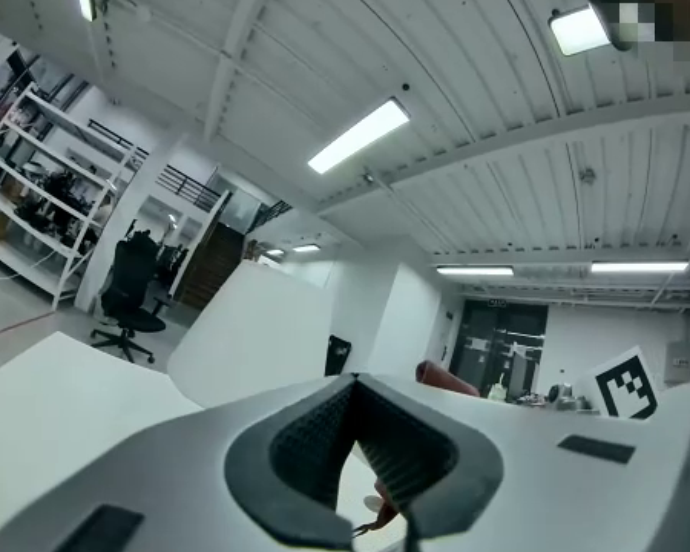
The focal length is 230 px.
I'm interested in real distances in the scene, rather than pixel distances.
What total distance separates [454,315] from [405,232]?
83.12 inches

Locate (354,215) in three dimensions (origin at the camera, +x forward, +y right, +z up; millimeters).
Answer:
(3574, 156, 960)

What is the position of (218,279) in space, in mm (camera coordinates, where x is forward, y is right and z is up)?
(5130, -3006, -111)

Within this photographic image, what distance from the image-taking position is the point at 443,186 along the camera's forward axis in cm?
228.6

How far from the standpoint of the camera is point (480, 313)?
4.088 metres

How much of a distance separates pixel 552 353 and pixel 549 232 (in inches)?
86.80

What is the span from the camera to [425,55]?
1.125 m

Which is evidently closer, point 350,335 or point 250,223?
point 350,335

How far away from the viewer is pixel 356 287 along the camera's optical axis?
3.949 meters

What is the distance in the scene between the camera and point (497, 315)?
12.570 ft

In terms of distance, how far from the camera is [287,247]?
5154 mm

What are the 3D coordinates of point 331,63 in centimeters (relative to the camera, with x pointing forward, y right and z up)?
(140.7, -11.1, 166.1)

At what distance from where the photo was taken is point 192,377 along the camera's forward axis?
20.8cm

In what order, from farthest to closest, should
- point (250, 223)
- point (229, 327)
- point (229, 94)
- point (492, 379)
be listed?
point (250, 223) → point (492, 379) → point (229, 94) → point (229, 327)

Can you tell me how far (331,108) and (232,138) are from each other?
1732 mm

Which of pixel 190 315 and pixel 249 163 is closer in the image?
pixel 249 163

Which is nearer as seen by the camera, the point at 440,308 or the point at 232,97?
the point at 232,97

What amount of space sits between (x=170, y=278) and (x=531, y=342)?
296.78 inches

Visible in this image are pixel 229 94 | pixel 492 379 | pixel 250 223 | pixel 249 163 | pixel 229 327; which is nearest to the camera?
pixel 229 327

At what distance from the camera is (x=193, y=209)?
5816mm

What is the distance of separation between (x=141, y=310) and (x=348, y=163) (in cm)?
271.8

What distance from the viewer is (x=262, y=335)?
24.5 cm

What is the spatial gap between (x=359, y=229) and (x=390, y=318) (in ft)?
5.295
